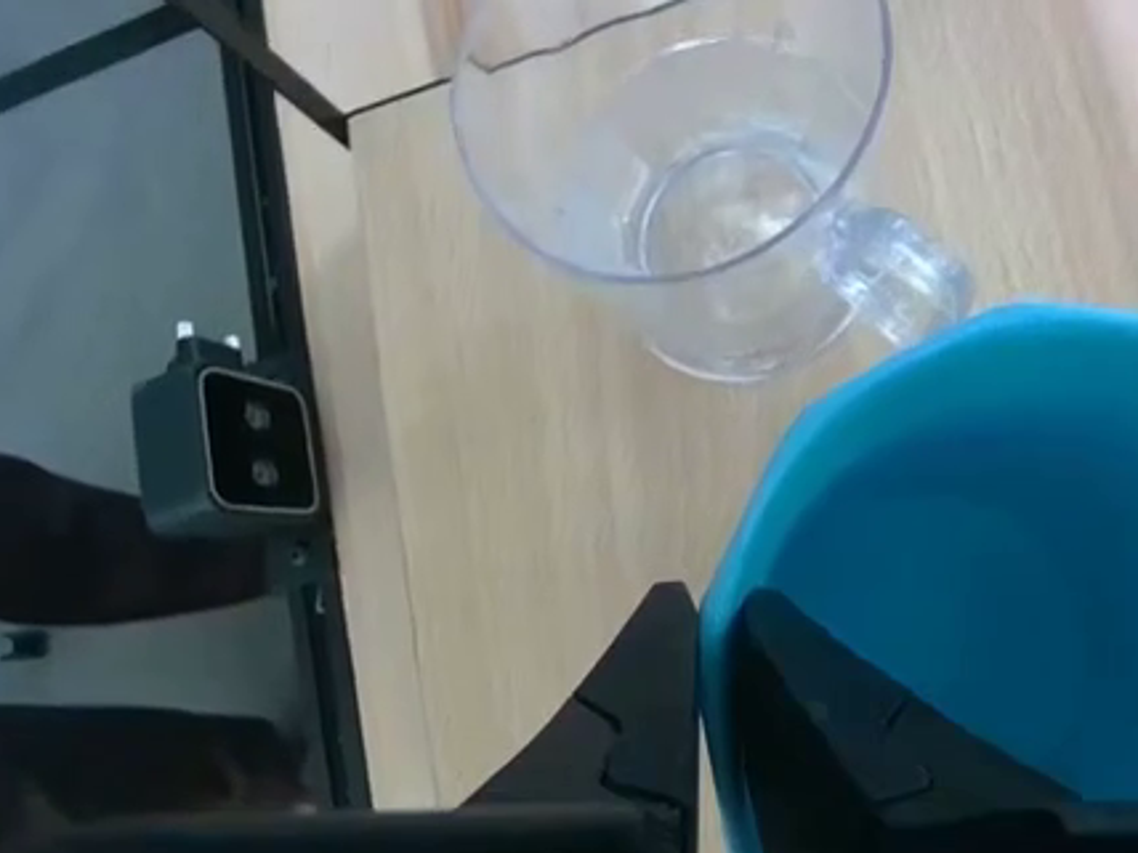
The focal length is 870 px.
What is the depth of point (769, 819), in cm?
8.9
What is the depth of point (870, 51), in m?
0.213
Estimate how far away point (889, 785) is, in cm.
6.3
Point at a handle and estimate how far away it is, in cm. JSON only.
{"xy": [902, 283], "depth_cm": 20.5}
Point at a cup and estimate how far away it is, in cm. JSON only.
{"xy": [666, 120], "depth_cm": 22.6}
